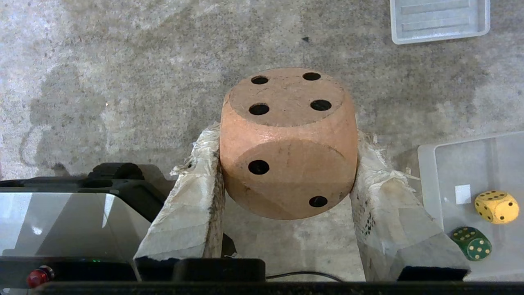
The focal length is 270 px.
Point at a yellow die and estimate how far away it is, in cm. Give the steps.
Position in the image: (496, 207)
Endpoints: (496, 190), (496, 223)
Apparent size = 223 - 190 = 33 px
Real size ≈ 6.7 cm
Depth = focal length * real size / apparent size = 270 * 6.7 / 33 = 54.8 cm
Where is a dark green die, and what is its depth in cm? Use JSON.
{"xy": [471, 244], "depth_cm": 52.7}
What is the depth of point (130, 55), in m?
0.58
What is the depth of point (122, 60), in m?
0.58
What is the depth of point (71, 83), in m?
0.59
